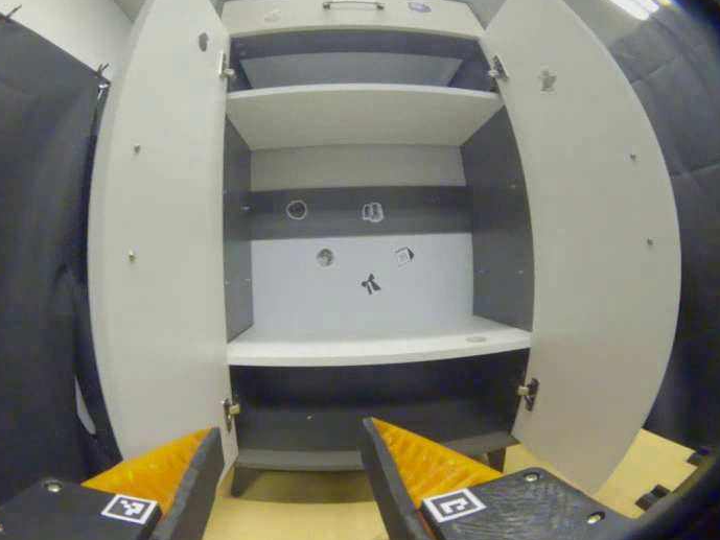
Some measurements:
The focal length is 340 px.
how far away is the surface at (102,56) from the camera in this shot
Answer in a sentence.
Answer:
It's 118.5 centimeters away.
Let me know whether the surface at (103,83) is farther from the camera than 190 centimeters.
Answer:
no
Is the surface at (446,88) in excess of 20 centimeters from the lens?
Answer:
yes
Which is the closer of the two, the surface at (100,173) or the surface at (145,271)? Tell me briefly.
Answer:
Looks like the surface at (100,173).
